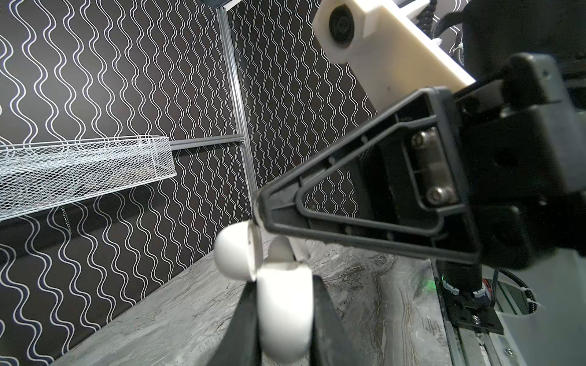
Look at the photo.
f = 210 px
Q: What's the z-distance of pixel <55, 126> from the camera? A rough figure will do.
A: It's about 47 centimetres away.
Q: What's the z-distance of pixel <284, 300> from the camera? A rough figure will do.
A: It's about 7 centimetres away.
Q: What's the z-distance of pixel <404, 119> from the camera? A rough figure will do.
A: It's about 9 centimetres away.
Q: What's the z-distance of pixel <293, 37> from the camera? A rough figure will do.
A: It's about 77 centimetres away.
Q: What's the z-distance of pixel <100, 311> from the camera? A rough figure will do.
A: It's about 54 centimetres away.
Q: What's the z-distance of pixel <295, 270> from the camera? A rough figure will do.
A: It's about 7 centimetres away.
